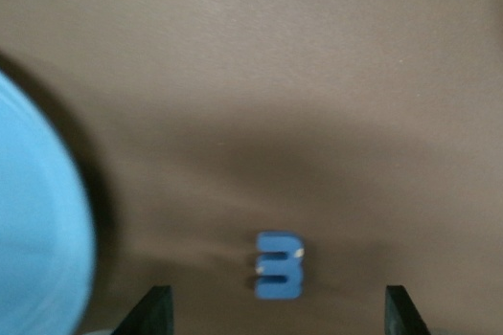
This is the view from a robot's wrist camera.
| measured fingertip distance to the blue plate near 43,229 | 0.12 metres. |
